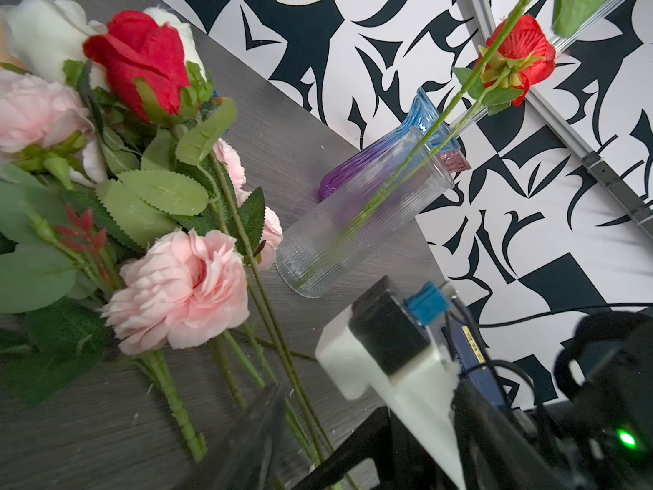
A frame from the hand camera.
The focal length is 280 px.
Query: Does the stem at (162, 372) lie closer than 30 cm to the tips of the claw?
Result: yes
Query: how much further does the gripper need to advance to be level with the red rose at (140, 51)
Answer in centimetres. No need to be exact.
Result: 10 cm
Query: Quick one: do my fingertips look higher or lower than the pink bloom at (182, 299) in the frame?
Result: lower
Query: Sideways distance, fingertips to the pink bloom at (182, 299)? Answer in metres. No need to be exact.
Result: left by 0.09 m
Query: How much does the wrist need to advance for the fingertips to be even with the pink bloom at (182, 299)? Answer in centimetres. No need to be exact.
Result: 5 cm
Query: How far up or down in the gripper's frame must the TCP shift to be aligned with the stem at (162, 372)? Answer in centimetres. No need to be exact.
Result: down by 7 cm
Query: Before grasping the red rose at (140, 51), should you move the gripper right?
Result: no
